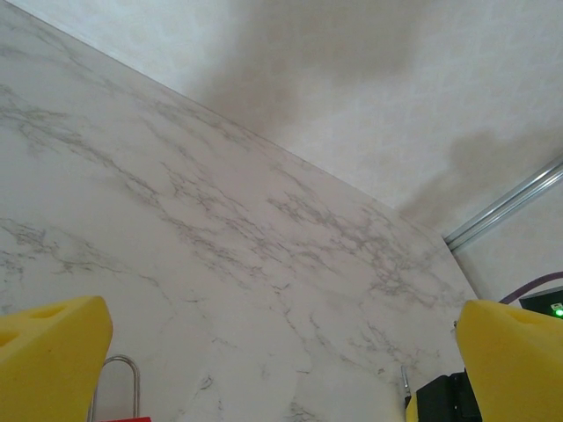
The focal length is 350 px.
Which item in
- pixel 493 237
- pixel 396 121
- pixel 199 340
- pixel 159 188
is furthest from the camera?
pixel 493 237

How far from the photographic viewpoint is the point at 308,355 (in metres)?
0.35

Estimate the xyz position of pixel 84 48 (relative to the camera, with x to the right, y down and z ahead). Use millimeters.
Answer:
(-269, -221, 467)

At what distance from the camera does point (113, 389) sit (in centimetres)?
22.8

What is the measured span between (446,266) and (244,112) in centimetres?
54.2

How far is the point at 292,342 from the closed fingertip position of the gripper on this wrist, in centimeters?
27.5

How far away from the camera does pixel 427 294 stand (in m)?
0.61

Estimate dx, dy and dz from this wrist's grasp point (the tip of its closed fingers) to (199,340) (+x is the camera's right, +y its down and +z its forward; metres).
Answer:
(-0.069, 0.081, 0.194)

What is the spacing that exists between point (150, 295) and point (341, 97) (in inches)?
17.50

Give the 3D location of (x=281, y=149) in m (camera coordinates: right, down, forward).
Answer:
(0.001, -0.109, 0.632)

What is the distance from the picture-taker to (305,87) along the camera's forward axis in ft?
1.84

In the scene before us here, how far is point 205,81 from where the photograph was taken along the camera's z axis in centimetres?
53.5

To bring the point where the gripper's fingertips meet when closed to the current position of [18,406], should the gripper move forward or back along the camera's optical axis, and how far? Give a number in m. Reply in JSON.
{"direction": "back", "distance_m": 0.031}

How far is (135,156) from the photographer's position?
38.9 cm

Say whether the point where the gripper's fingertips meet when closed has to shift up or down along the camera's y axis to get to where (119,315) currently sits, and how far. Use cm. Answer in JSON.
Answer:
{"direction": "down", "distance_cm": 5.2}

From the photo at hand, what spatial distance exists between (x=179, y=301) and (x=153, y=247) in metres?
0.06

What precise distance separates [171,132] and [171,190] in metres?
0.11

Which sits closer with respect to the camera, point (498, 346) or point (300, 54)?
point (498, 346)

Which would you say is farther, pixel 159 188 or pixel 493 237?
pixel 493 237

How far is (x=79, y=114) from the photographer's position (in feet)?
1.24

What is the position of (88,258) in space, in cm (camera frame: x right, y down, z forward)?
(-15.6, 4.0, 27.8)

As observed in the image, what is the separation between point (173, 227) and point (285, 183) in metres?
0.24

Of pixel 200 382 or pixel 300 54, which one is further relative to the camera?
pixel 300 54

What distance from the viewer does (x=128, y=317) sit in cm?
26.6

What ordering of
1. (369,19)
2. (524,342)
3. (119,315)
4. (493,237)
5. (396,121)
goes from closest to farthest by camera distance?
(524,342)
(119,315)
(369,19)
(396,121)
(493,237)

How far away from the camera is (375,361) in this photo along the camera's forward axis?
405 mm

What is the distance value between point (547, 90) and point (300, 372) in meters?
0.66
